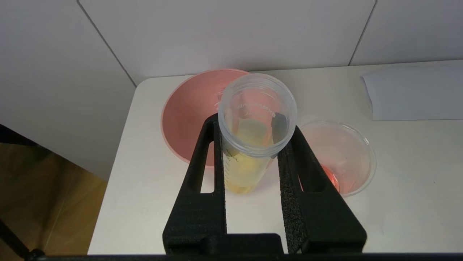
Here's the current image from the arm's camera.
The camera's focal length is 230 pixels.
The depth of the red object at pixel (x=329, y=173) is 31.2 centimetres.
